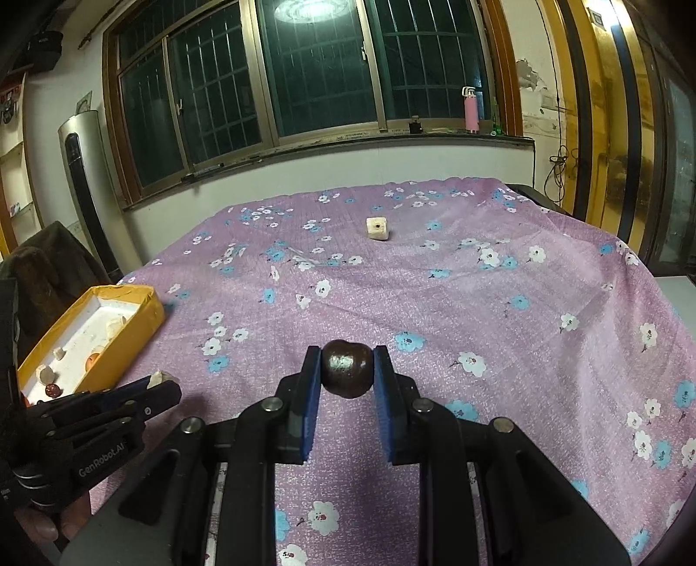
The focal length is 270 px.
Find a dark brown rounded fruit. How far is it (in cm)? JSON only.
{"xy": [346, 362], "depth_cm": 11.1}
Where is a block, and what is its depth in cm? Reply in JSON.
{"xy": [378, 230], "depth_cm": 36.5}
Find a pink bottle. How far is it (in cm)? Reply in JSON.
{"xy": [470, 93], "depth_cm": 90.5}
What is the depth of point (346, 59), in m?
1.033
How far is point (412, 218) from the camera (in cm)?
42.7
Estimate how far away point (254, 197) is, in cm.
139.3
